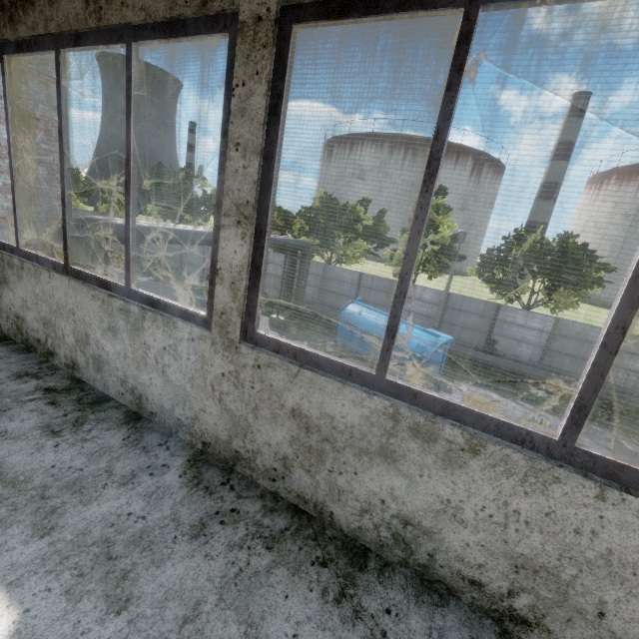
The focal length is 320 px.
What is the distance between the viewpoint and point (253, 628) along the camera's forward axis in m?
1.21

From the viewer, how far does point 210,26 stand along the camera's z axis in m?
1.52

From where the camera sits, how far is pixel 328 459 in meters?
1.62

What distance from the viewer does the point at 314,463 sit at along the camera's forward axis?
5.48ft

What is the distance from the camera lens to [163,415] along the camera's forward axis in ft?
7.11

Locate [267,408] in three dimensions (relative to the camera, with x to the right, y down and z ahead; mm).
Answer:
(-286, 488, 1746)

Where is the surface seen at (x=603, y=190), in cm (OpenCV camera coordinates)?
(6701, -3050, 7538)

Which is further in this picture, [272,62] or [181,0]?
[181,0]

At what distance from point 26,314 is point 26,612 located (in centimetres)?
247

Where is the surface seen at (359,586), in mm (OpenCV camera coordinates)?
(180, 1189, 1423)

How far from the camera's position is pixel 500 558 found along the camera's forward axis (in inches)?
52.1

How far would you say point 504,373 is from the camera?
57.9 ft

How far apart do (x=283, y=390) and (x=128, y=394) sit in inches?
53.4

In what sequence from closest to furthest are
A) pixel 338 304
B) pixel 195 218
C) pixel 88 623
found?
pixel 88 623
pixel 338 304
pixel 195 218

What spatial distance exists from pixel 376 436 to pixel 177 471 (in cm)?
120

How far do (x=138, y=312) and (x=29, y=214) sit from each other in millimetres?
9531

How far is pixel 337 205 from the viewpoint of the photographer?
2392cm

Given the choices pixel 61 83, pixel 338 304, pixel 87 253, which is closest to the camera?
pixel 61 83

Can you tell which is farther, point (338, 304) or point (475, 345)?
point (338, 304)

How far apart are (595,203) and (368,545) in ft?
344

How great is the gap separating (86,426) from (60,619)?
1.16 meters

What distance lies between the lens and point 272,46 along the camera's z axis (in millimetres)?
1379
